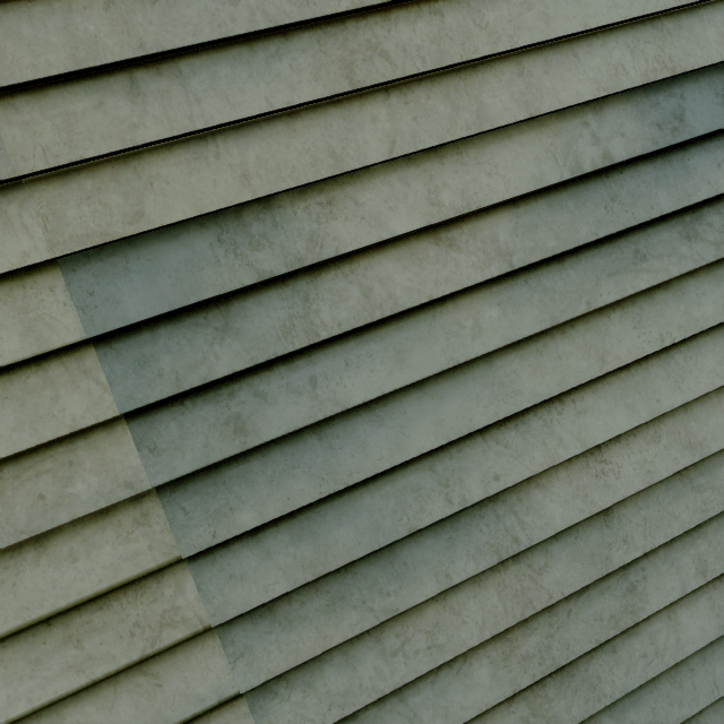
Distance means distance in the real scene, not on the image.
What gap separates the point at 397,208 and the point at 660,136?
113 centimetres

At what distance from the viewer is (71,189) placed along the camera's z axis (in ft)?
3.59

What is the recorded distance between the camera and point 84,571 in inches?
43.8

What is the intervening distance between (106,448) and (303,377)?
641 mm

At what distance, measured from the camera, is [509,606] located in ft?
4.48

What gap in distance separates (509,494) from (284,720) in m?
1.10

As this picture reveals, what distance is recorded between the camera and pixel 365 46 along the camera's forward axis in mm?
1236

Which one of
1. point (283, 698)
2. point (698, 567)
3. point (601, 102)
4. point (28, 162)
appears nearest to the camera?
point (28, 162)

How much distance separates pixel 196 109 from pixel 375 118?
1.90 ft

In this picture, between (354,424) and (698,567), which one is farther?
(698,567)

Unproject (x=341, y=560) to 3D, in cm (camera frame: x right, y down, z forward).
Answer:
(-7, 68, 125)

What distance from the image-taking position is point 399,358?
4.18 ft

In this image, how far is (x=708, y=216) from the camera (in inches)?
58.9

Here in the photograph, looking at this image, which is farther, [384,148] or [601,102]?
[601,102]

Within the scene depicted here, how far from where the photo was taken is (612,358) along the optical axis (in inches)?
55.9

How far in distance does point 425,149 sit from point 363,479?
1.18m

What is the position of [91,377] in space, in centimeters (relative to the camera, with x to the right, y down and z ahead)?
(-83, 5, 111)

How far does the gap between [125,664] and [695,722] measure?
227 centimetres

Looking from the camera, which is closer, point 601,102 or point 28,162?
point 28,162

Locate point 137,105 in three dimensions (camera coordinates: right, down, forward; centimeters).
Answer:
(-69, -79, 112)

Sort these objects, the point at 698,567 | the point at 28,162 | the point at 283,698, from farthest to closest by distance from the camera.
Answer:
the point at 698,567 > the point at 283,698 > the point at 28,162

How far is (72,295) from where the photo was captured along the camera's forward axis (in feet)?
3.60

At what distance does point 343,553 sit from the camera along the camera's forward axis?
125cm
